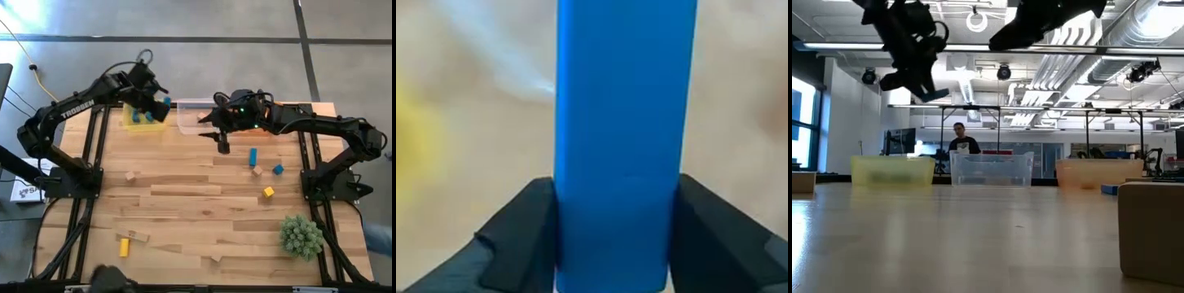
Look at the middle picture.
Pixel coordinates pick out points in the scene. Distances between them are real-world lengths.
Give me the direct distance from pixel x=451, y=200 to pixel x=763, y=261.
23.7 cm.
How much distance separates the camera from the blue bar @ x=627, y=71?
9.1 cm.
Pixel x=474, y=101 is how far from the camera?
28.8 cm.
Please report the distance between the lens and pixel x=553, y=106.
30.6 cm.
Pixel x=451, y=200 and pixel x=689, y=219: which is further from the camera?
Pixel x=451, y=200.
